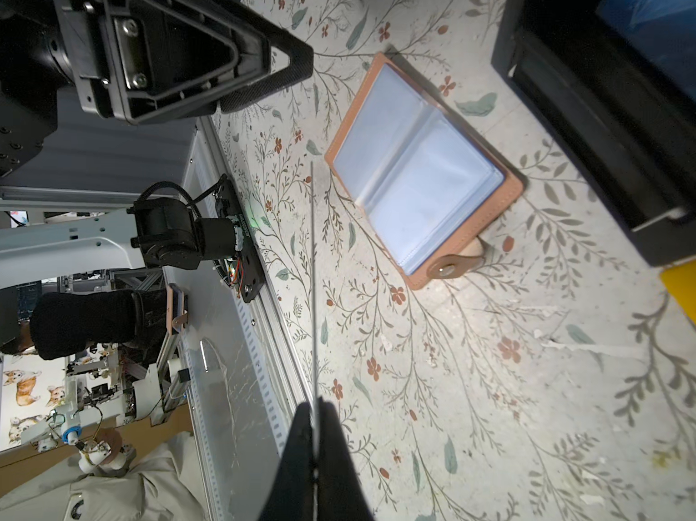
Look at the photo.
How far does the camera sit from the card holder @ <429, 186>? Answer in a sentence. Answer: In this image, the depth of the card holder @ <429, 186> is roughly 22.6 cm.
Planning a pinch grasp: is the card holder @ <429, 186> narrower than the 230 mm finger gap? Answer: Yes
